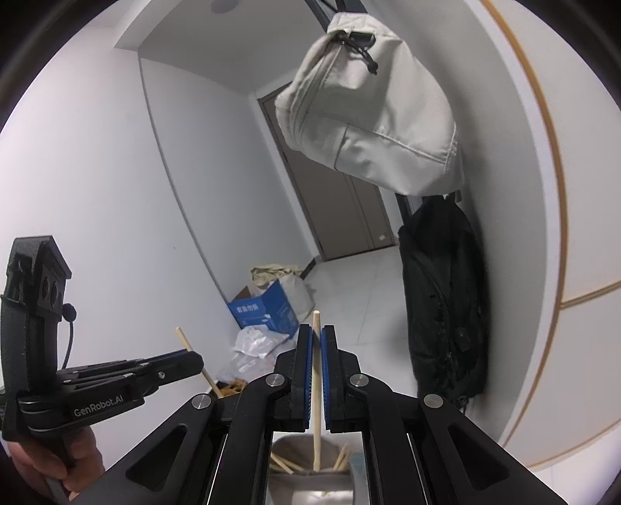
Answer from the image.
Seen from the camera, of the point at [193, 143] and the point at [493, 264] the further one is the point at [193, 143].
Of the point at [192, 234] and the point at [349, 188], the more remote from the camera is the point at [349, 188].
Depth comparison of the point at [425, 368] and the point at [351, 262]: the farther is the point at [351, 262].
The distance from the camera to the point at [298, 246] is 2.5 m.
The Euclidean distance from the point at [192, 234] to the point at [193, 143] measures 0.7 m.
The direct distance between the point at [298, 246] and the point at [493, 264] works out to 2.2 m.
Between the point at [351, 262] and the point at [349, 188], the distance is 0.7 m.
